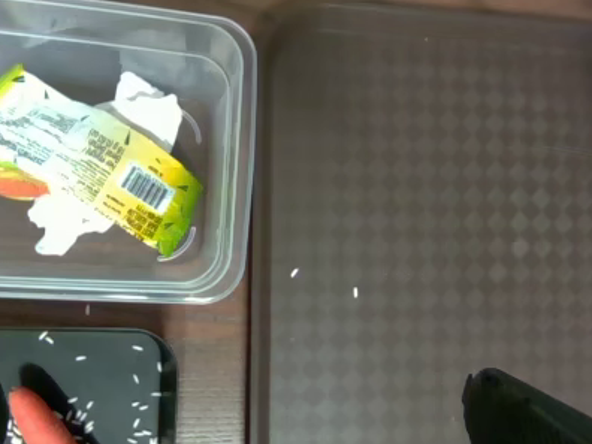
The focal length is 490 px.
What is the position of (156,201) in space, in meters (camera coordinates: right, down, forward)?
(-0.081, -0.012, 0.272)

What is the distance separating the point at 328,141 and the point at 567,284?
0.204 m

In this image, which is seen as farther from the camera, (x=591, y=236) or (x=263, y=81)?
(x=591, y=236)

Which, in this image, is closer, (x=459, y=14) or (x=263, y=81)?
(x=263, y=81)

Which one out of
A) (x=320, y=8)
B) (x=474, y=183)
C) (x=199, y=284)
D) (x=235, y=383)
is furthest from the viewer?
(x=474, y=183)

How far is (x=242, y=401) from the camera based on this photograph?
0.312 meters

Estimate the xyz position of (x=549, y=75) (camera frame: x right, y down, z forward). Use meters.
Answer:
(0.185, -0.108, 0.383)

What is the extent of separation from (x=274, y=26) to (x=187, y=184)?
12.9 centimetres

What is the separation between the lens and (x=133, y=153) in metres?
0.267

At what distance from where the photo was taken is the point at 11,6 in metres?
0.203

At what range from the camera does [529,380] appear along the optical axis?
0.362 meters

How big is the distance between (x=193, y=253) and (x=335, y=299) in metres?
0.099

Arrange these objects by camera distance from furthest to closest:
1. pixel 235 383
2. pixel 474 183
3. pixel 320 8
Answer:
pixel 474 183 > pixel 320 8 > pixel 235 383

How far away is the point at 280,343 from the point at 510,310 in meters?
0.167

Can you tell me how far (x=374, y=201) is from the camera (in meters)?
0.341

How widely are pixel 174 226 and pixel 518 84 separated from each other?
0.271 meters

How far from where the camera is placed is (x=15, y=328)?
27.7 centimetres

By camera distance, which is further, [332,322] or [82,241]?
[332,322]

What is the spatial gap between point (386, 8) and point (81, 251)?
0.265m

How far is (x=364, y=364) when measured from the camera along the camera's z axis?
0.332 meters

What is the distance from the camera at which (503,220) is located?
0.365 m

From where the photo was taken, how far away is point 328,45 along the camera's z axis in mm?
339

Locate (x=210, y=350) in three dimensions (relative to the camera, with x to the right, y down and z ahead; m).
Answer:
(-0.056, 0.083, 0.308)
